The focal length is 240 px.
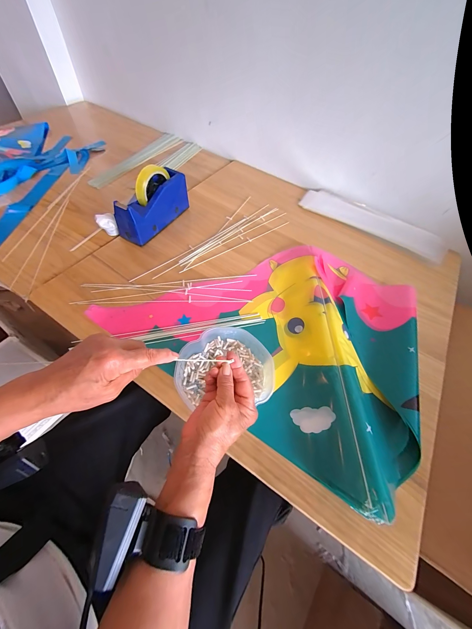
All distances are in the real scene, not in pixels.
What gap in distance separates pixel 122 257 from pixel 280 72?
119.0cm

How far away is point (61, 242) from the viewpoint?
22.85 inches

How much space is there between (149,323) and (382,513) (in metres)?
0.454

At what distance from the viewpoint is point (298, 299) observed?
51.7 cm

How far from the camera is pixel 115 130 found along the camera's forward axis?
0.957 m

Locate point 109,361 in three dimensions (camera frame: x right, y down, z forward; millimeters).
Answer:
(-126, 46, 234)

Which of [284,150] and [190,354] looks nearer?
[190,354]

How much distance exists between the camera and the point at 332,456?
0.343 metres

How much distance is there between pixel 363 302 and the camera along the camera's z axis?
543 millimetres

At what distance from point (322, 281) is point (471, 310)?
1.472ft

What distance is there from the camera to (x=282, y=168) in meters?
1.535

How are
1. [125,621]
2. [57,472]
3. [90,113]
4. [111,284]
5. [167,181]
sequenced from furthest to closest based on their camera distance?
[90,113]
[167,181]
[111,284]
[57,472]
[125,621]

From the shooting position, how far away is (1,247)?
0.558 m

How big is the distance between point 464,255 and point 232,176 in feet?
2.474

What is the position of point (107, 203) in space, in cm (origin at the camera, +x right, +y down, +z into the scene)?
(-36.9, -32.0, 68.3)

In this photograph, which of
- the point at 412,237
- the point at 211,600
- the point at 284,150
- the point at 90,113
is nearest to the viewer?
the point at 211,600

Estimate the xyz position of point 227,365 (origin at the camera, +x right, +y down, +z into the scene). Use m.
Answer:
(-0.011, 0.067, 0.308)

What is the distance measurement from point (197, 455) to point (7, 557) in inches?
10.10

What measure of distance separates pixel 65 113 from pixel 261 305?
4.105 feet

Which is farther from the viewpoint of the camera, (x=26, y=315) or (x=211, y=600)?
(x=26, y=315)

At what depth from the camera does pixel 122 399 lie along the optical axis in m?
0.426

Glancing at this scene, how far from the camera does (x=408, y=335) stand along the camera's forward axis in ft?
1.558

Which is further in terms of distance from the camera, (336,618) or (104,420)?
(336,618)
